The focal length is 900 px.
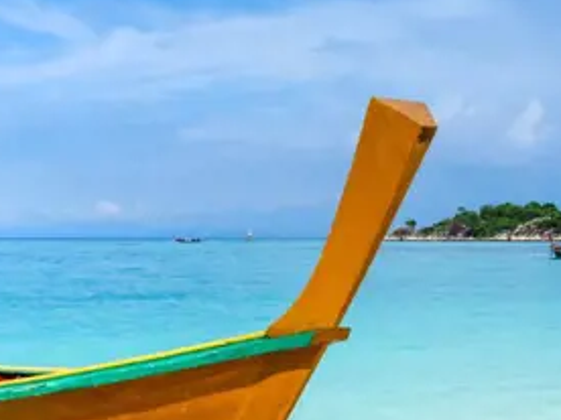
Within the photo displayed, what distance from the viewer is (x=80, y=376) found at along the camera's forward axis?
6.05m

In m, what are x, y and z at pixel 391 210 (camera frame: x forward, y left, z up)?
(5.39, -0.65, -0.01)

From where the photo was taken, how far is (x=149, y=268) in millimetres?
75037

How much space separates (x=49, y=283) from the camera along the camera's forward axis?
52.4 meters

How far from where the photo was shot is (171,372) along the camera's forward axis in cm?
583

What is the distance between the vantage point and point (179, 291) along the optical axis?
146 ft

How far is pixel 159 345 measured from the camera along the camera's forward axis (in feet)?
73.3

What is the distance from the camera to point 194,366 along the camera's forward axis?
5.76 m

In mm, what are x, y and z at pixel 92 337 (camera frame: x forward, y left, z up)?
(24047, 5087, -3465)

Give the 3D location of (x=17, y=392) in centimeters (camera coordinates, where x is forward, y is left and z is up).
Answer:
(636, 190, -132)

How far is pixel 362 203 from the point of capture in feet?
17.7

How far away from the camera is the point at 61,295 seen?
136 feet
